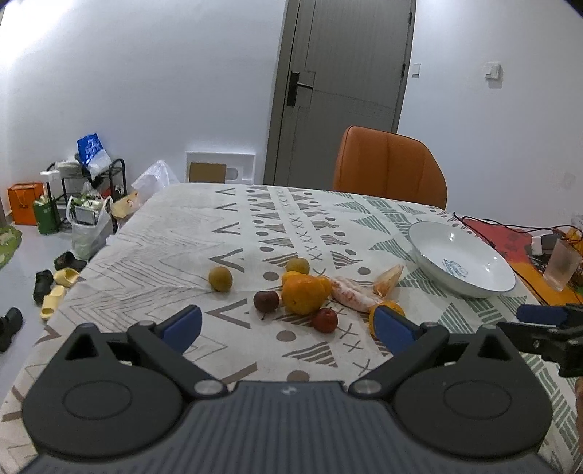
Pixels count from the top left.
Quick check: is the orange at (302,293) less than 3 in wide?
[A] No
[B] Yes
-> [B] Yes
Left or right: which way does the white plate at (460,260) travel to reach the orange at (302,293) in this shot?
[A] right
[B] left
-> [B] left
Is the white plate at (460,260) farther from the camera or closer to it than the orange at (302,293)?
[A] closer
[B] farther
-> [B] farther
